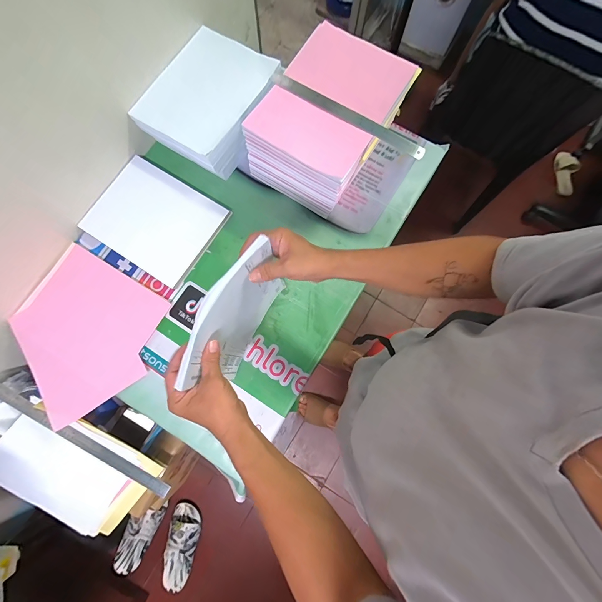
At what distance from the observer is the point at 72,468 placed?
2.251ft

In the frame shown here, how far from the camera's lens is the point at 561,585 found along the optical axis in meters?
0.141

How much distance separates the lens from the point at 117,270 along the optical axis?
671 millimetres

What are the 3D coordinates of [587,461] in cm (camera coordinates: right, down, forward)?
(15.0, 8.4, 15.6)

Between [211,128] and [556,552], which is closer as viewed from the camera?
[556,552]

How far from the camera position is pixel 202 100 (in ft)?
2.262

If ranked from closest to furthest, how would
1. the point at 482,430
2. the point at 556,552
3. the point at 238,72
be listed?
the point at 556,552, the point at 482,430, the point at 238,72

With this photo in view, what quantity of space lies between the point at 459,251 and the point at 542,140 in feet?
2.877

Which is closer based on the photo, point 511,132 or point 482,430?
point 482,430

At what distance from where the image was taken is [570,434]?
6.38 inches

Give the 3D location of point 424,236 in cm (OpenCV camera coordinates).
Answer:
(65.3, -34.0, 156.8)

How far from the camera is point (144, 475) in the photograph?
2.222 ft

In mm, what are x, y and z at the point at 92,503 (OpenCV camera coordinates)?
(-482, 468, 687)

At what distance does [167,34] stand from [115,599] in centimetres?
180.6

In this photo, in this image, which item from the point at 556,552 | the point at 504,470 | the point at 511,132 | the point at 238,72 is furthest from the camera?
the point at 511,132

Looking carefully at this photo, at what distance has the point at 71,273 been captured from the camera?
673 millimetres

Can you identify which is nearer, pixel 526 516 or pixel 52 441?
pixel 526 516

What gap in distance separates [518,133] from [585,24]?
0.279 meters

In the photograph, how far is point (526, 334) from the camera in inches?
8.84

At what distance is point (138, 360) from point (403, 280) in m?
0.557

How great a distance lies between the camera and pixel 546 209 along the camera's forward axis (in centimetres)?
138.2

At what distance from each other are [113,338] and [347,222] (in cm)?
57.8

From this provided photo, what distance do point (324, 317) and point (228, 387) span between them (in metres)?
0.303
